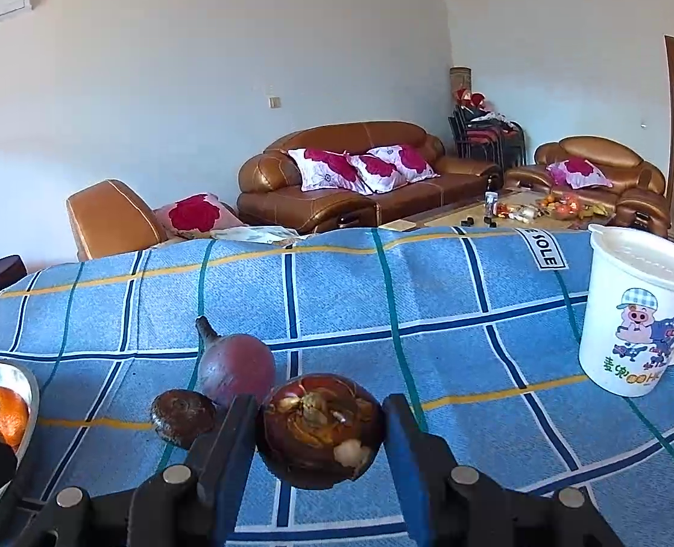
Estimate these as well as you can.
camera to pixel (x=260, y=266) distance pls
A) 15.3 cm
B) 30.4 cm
B)
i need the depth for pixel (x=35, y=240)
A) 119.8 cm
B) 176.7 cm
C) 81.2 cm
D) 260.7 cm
B)
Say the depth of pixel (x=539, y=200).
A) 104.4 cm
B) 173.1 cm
B)
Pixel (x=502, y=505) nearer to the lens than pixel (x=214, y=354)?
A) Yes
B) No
A)
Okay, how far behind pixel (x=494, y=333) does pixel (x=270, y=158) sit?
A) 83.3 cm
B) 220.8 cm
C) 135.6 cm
B)
